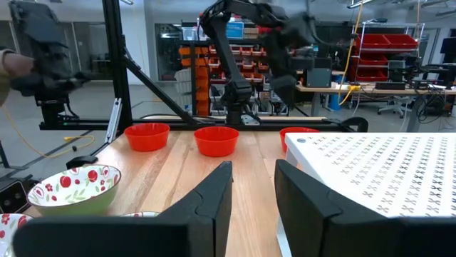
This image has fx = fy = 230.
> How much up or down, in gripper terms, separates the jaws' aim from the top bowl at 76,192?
18.4cm down in the wrist view.
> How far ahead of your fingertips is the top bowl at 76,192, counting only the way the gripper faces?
About 23.6cm.
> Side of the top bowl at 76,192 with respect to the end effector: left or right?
Pretty sure it's left.
